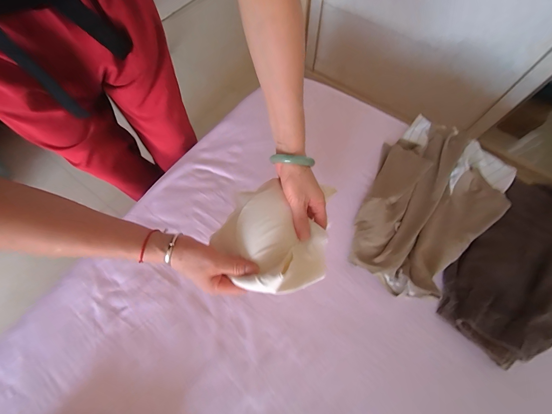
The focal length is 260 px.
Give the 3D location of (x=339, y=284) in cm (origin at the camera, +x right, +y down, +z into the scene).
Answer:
(12.2, 14.8, 48.8)

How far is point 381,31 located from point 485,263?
813 mm

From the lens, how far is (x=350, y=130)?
635 mm

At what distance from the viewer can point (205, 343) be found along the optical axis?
1.476ft

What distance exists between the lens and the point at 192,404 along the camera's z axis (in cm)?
41.3

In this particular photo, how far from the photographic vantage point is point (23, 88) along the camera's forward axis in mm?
412

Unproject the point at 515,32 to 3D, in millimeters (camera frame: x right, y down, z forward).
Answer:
(655, -477, 699)

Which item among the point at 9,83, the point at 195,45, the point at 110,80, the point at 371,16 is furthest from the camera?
the point at 195,45

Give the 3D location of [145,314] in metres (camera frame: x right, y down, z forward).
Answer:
(-0.239, 0.198, 0.469)

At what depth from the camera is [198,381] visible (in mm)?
427

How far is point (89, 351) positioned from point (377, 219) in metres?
0.574

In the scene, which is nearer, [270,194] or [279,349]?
[270,194]

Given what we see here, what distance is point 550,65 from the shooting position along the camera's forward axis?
2.305 feet

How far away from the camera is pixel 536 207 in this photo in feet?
1.766

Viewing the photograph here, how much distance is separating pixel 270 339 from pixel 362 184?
36.6cm

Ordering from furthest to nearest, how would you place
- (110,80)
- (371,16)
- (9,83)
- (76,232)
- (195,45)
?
(195,45) → (371,16) → (110,80) → (9,83) → (76,232)

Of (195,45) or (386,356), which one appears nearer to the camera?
(386,356)

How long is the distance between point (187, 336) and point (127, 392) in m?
0.119

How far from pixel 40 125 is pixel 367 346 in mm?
703

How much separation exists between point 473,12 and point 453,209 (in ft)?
1.999

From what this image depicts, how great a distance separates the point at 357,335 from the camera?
455mm

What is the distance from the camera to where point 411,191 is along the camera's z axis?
53.0cm

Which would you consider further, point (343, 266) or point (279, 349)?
point (343, 266)
